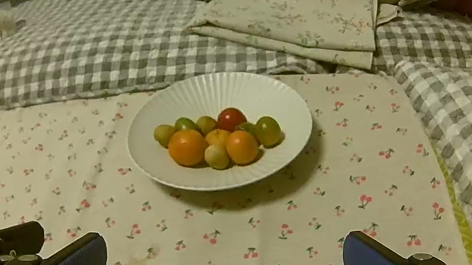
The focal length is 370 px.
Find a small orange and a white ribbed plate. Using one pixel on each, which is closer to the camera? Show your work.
Small orange: at (188, 143), depth ≈ 38.4 cm
White ribbed plate: at (204, 95), depth ≈ 47.9 cm
Compare the depths: 38.4 < 47.9
Closer: small orange
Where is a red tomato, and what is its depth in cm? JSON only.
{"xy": [229, 119], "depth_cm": 42.4}
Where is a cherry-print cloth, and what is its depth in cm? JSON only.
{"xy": [245, 260], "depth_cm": 31.7}
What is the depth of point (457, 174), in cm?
32.8
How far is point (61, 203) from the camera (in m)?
0.390
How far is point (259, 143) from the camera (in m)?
0.395
